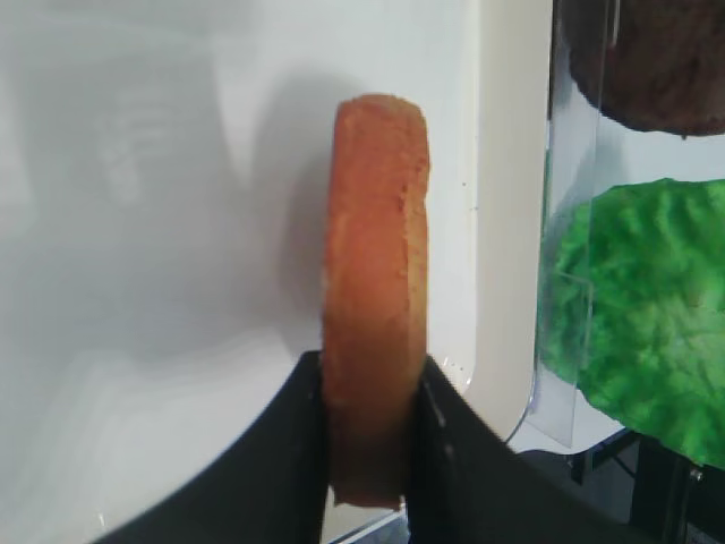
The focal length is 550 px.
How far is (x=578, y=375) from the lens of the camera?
25.0 centimetres

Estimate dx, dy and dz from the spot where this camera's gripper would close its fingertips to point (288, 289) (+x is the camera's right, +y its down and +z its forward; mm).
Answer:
(-25, -14, 56)

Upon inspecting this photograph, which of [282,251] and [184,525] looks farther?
[282,251]

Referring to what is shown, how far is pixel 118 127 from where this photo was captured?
13.9 centimetres

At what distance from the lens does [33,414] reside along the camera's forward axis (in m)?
0.148

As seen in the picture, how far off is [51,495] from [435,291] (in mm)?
138

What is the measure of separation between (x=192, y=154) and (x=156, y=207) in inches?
0.67

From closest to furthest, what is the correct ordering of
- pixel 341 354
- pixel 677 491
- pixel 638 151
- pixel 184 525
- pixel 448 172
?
pixel 184 525, pixel 341 354, pixel 448 172, pixel 638 151, pixel 677 491

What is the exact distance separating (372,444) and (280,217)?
0.089m

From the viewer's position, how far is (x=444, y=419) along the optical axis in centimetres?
8.7

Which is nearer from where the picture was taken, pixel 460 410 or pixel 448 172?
pixel 460 410

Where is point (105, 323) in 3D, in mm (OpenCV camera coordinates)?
(-70, 21, 151)

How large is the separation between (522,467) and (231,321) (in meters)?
0.114

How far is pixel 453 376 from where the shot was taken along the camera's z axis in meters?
0.231

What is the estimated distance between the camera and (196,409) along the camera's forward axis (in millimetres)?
173

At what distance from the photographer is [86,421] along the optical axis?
0.512ft

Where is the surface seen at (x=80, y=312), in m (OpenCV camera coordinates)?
(-0.074, 0.017, 0.147)

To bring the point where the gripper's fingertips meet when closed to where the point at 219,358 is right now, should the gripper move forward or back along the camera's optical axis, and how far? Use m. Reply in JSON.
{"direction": "forward", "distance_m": 0.051}

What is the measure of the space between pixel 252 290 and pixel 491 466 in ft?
0.361

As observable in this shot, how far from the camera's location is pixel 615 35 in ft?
0.596

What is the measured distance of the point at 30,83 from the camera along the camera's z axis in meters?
0.127

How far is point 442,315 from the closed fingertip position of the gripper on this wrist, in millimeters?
100

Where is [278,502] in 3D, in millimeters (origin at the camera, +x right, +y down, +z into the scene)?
(-10, 30, 66)

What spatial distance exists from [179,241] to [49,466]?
0.071 m

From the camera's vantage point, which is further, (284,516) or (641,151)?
(641,151)

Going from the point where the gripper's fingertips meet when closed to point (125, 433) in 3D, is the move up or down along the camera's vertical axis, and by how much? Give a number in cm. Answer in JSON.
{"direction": "down", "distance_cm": 2.6}

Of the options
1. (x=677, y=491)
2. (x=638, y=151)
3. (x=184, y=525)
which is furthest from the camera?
(x=677, y=491)
